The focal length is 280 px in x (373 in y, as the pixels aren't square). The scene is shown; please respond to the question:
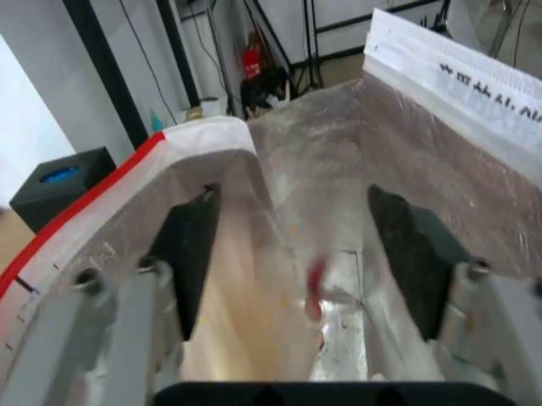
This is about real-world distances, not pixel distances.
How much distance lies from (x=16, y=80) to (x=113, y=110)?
0.262 m

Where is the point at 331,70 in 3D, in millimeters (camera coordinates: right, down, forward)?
(587, -986, 2716)

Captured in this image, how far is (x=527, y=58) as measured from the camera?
46.29 inches

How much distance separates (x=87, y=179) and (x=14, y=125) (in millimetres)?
237

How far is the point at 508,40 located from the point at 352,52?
1712mm

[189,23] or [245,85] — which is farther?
[245,85]

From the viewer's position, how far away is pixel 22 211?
0.667 meters

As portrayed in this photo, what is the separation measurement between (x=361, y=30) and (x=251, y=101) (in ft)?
4.355

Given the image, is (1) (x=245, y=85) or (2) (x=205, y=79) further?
(1) (x=245, y=85)

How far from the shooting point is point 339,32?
2.768m

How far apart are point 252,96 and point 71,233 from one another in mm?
2245

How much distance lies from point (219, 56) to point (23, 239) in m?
1.388

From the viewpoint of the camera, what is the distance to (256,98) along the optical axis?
2.311 metres

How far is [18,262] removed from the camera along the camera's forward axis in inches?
7.98

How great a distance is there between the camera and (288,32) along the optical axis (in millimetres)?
2836

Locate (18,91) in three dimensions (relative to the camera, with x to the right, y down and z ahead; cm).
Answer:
(-60.4, -20.0, 65.1)

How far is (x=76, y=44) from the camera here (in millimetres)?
761

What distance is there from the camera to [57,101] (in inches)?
27.65

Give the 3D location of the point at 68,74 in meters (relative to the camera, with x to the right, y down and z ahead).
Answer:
(-0.548, -0.259, 0.735)

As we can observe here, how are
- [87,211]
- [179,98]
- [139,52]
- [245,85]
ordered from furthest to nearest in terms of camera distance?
[245,85], [179,98], [139,52], [87,211]

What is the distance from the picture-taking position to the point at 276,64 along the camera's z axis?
2.868m

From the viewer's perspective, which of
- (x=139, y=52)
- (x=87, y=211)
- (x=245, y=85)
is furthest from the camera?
(x=245, y=85)
